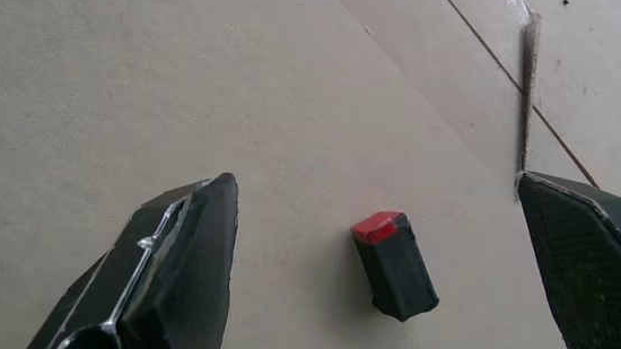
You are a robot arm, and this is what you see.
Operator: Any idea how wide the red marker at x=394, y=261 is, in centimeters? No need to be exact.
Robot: 2 centimeters
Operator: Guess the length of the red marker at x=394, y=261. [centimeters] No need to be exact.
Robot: 3 centimeters
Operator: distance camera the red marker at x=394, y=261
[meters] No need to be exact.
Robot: 0.14 meters
